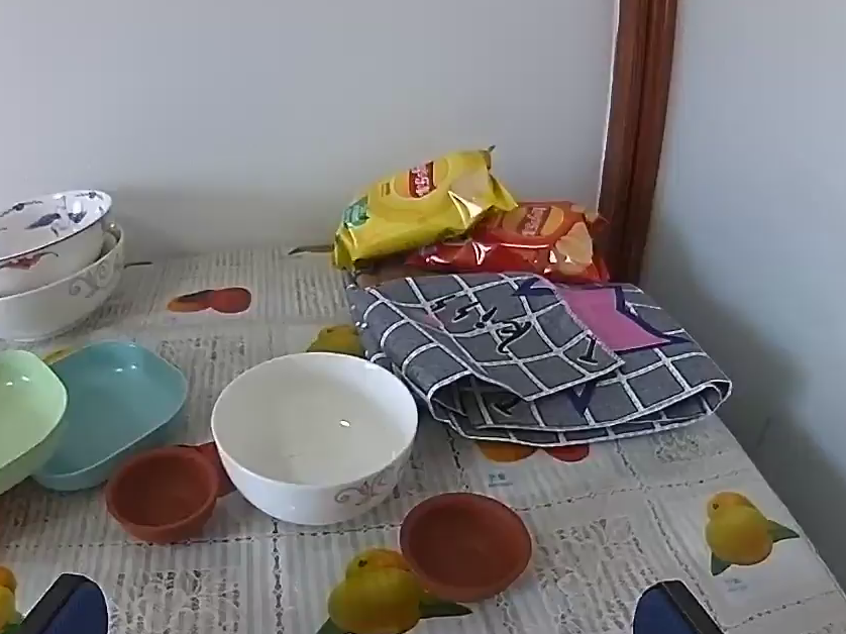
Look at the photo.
- length the yellow snack bag located at (435, 201) please
Use a full sentence.
- The object referred to as the yellow snack bag located at (435, 201) is roughly 0.166 m long.
- i need the depth for the larger white bowl located at (31, 315)
Use a full sentence.
- From the viewpoint of this photo, the larger white bowl located at (31, 315) is 0.496 m away.
